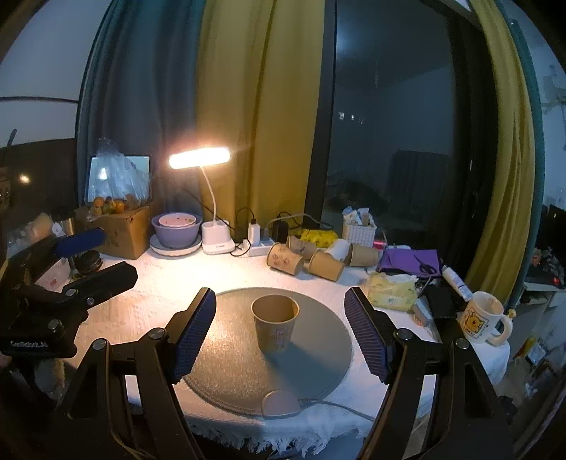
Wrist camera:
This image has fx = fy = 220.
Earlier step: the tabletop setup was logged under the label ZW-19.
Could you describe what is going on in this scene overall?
A robot gripper with two black fingers reaches over a white-covered table with a tan cup standing on a grey round area. More tan cups, a bowl, a lit lamp, a mug and assorted packages are arranged around the far side. Tall curtains hang beside dark windows behind the table.
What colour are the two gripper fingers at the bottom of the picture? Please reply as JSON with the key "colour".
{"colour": "black"}
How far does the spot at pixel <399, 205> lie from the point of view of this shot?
34.2 inches
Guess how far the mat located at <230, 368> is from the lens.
11.0 inches
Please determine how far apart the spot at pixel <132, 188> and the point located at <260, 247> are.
18.1 inches
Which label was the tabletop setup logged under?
The tabletop setup was logged under the label ZW-19.
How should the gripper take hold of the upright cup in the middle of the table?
Gently, by its sides.
